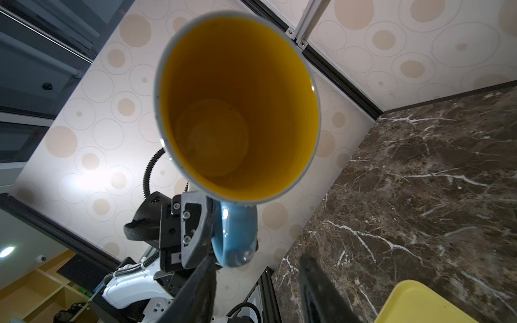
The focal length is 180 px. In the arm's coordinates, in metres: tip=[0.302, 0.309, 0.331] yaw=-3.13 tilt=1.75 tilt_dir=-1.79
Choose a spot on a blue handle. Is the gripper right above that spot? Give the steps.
Blue handle: at (234, 239)
Going straight down, the gripper lands at: (256, 262)
Error right in the image ≈ 0.000 m
Error up in the image ≈ 0.004 m
Image right, in the arm's axes = (cos(yaw), sin(yaw)) = (cos(-3.13), sin(-3.13)) = (-1.000, -0.012)
Image up, in the arm's axes = (-sin(yaw), cos(yaw)) = (0.012, -1.000)
Move = error right × image right + error up × image up = 0.000 × (-1.000, -0.012) + 0.004 × (0.012, -1.000) = (0.000, -0.004) m
Target = tip + move = (0.302, 0.309) + (0.000, -0.004) = (0.302, 0.305) m
Distance to move = √(0.000² + (-0.004)²) = 0.004 m
Lined up (within 0.02 m)? 0.004 < 0.02, so yes
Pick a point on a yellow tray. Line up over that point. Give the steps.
Yellow tray: at (413, 304)
Going straight down, the gripper lands at: (256, 262)
Error right in the image ≈ 0.000 m
Error up in the image ≈ 0.156 m (measured parallel to the ground, though from here the point appears below the landing spot)
Image right, in the arm's axes = (cos(yaw), sin(yaw)) = (cos(-3.13), sin(-3.13)) = (-1.000, -0.012)
Image up, in the arm's axes = (-sin(yaw), cos(yaw)) = (0.012, -1.000)
Move = error right × image right + error up × image up = 0.000 × (-1.000, -0.012) + 0.156 × (0.012, -1.000) = (0.002, -0.156) m
Target = tip + move = (0.302, 0.309) + (0.002, -0.156) = (0.304, 0.153) m
Distance to move = √(0.002² + (-0.156)²) = 0.156 m
Lined up already (within 0.02 m)? 0.156 ≥ 0.02, so no
